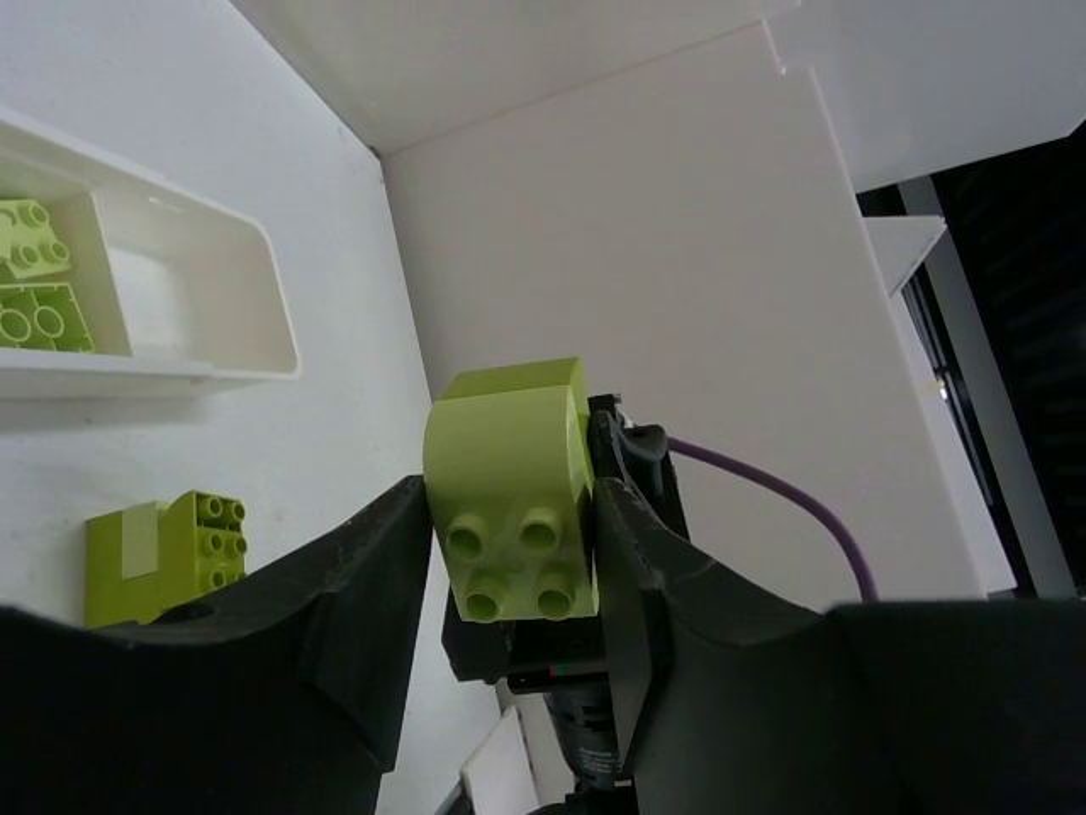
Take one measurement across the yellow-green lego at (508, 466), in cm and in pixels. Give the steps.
Real span ≈ 5.8 cm
Endpoints: (501, 368), (519, 619)
Span in the image = √((519 − 501)² + (619 − 368)²) = 252 px
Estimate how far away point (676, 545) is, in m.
0.101
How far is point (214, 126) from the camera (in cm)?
48.2
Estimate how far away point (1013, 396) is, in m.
3.370
